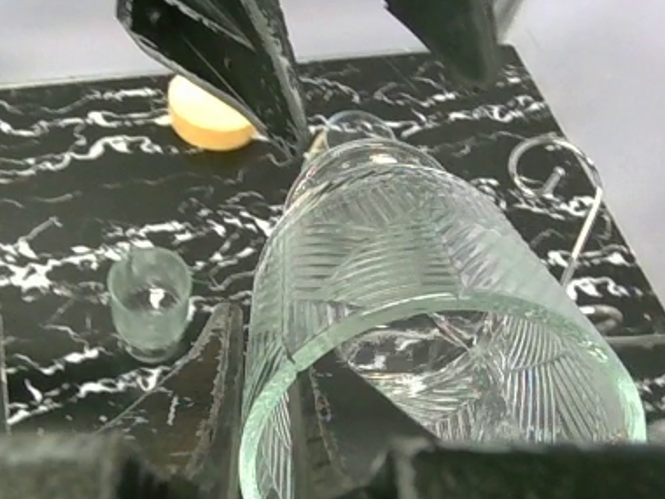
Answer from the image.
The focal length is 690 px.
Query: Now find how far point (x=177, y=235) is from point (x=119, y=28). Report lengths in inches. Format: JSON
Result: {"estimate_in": 11.2}
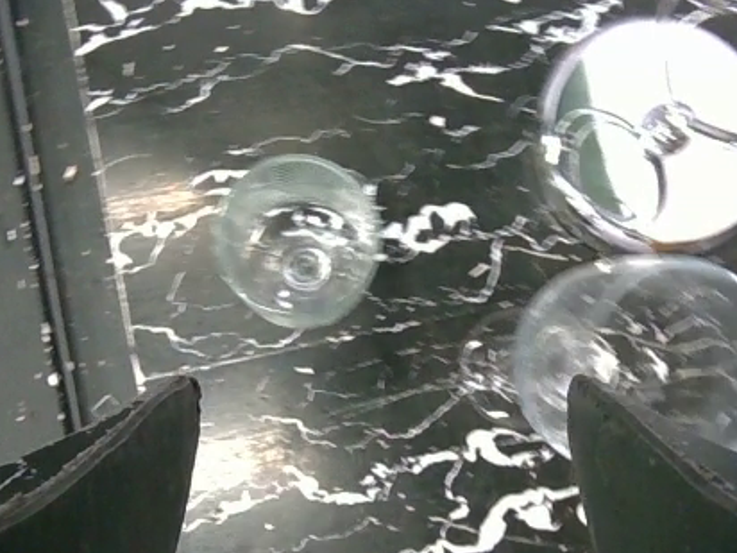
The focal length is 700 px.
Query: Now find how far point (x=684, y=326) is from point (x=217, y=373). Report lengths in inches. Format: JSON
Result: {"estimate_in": 9.9}
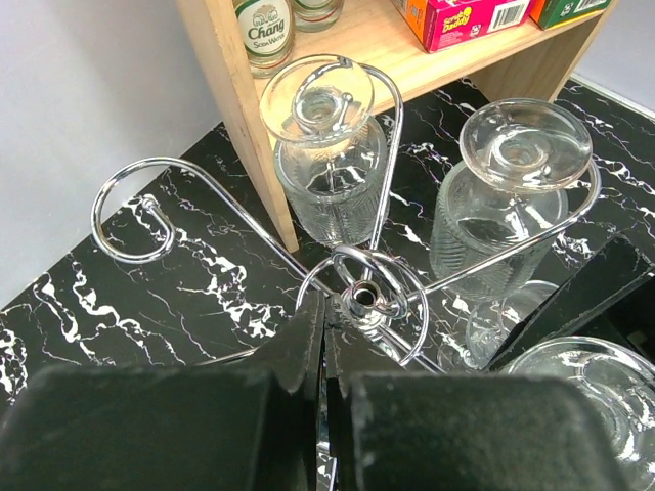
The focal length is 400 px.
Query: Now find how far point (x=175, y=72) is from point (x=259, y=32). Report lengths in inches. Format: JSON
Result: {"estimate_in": 9.3}
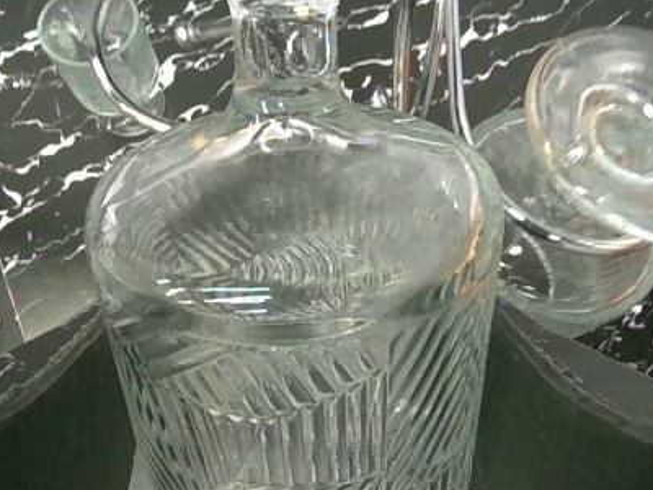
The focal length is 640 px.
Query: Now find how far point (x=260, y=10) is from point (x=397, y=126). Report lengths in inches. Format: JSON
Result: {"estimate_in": 1.1}
